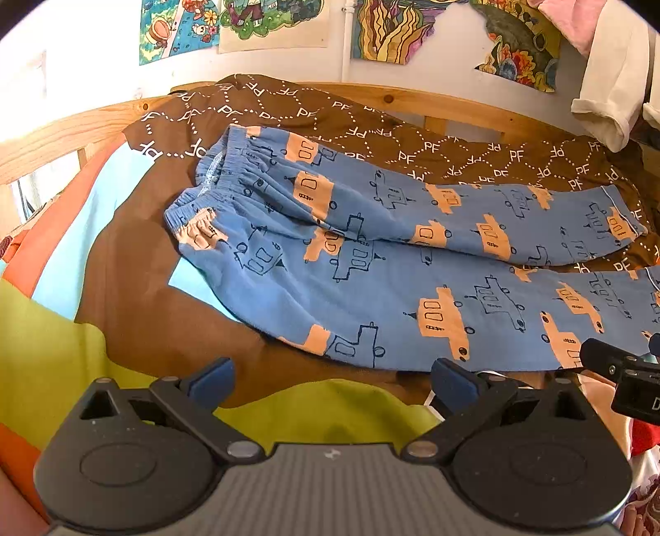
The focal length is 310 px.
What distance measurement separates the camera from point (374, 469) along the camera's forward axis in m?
0.05

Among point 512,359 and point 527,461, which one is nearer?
point 527,461

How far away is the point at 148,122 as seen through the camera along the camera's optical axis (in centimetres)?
32.3

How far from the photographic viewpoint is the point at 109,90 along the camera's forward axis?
65.0 cm

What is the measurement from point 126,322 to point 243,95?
42.9 cm

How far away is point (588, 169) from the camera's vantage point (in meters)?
0.41

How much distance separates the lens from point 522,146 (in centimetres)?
50.9

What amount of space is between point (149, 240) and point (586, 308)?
483 millimetres

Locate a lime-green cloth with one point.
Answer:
[49, 354]

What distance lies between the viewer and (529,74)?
0.50 m

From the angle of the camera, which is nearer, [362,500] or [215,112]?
[362,500]

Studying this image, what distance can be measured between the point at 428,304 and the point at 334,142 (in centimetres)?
33.4

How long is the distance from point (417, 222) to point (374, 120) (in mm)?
312

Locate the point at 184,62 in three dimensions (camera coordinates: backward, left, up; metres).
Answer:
(-0.606, 0.424, 0.624)

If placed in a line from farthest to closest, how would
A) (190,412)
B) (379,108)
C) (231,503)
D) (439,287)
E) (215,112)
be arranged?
(379,108) → (215,112) → (439,287) → (190,412) → (231,503)

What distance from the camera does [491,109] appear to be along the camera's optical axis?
533mm

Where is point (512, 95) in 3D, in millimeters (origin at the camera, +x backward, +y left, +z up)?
(-549, -429, 465)

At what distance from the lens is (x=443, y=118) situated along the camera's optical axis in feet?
1.88
